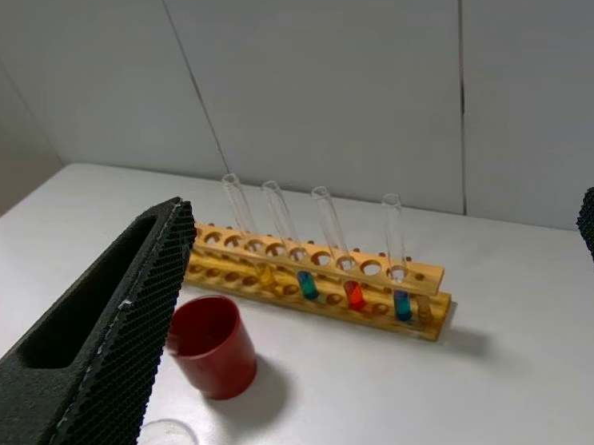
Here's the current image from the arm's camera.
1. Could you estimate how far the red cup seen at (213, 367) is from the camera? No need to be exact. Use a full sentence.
From the lens, the red cup seen at (213, 367) is about 51cm away.
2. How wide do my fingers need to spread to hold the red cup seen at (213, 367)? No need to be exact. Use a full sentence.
The breadth of the red cup seen at (213, 367) is about 7cm.
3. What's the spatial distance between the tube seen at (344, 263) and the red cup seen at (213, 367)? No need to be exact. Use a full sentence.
Measured point to point, the tube seen at (344, 263) and the red cup seen at (213, 367) are 17cm apart.
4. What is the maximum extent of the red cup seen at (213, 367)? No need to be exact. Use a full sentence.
In real life, the red cup seen at (213, 367) is about 11cm long.
